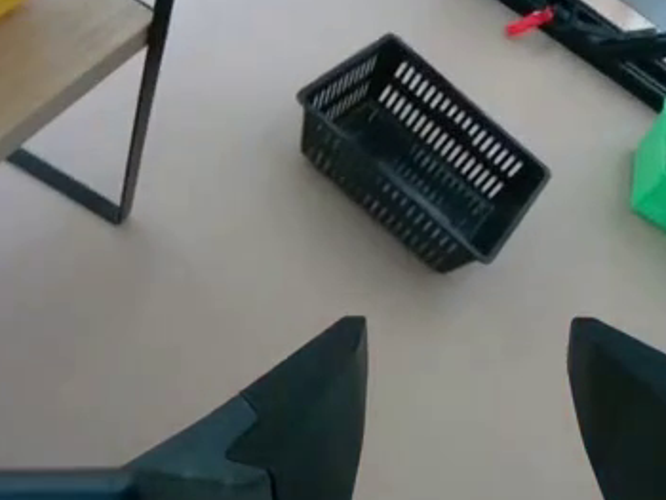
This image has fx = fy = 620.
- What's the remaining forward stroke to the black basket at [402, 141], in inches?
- About 15 inches
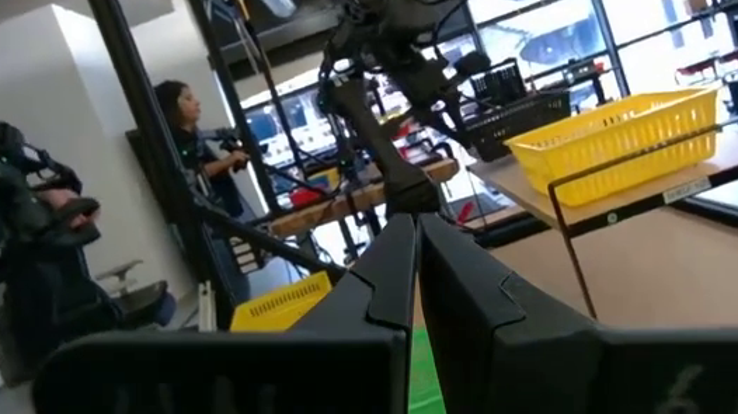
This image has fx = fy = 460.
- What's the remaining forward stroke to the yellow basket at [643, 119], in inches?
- About 9 inches
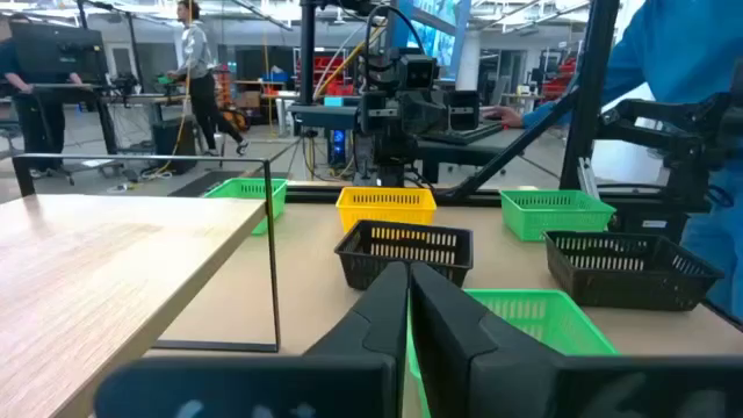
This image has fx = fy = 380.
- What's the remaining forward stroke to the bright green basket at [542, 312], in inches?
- About 10 inches
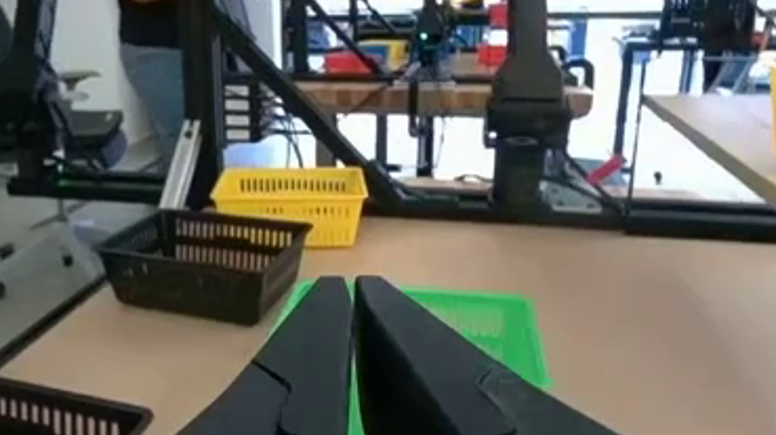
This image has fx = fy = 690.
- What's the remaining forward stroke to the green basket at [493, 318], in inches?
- About 11 inches
